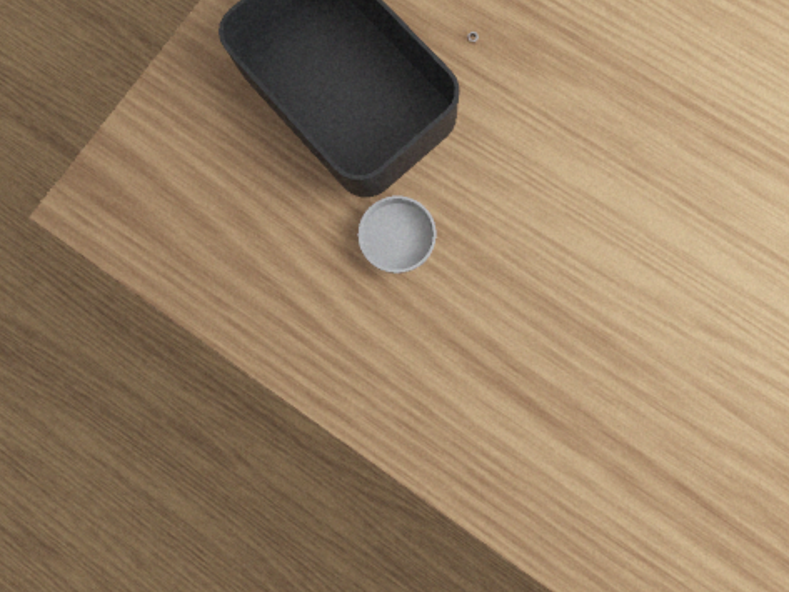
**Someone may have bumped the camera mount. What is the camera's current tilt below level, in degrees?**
83

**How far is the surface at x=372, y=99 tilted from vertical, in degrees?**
90

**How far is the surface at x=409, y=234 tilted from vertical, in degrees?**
90

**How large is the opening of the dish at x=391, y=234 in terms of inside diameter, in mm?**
65

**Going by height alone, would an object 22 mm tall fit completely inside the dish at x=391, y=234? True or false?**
False.

